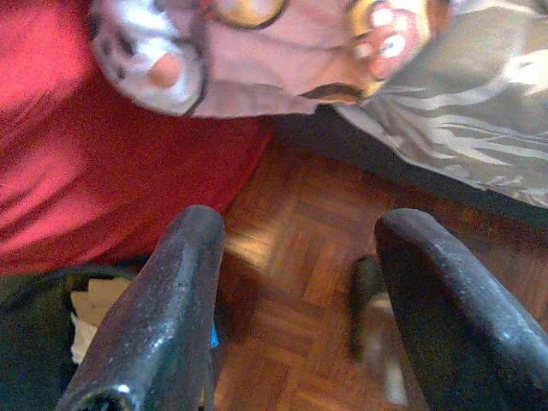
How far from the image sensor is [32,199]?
1.012ft

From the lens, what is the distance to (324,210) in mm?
673

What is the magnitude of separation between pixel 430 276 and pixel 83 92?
0.311 meters

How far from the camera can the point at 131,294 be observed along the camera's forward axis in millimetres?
63

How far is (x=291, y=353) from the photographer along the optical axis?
2.122ft

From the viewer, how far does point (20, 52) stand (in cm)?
24.6

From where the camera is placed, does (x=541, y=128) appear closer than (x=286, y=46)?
No

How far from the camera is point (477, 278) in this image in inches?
2.52

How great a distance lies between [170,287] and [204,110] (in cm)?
28.2

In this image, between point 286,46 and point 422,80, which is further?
point 422,80

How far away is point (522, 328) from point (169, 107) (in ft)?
0.998

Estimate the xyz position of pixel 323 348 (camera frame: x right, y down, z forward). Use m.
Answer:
(0.095, 0.267, 0.642)

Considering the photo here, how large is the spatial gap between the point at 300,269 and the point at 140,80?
47.4cm

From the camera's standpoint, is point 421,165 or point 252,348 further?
point 252,348

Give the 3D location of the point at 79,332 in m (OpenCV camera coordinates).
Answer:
(-0.285, 0.189, 0.510)

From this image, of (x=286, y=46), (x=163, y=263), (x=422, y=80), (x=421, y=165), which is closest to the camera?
(x=163, y=263)

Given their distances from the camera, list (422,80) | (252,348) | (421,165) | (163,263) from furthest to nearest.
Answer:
(252,348)
(421,165)
(422,80)
(163,263)

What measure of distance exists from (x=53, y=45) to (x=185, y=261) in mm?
273

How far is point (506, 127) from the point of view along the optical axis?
0.304 m

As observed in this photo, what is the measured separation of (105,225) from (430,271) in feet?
1.352

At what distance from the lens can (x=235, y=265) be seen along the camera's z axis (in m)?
0.678

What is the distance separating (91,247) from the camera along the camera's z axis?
16.21 inches

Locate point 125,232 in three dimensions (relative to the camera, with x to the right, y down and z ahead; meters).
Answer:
(-0.191, 0.036, 0.451)
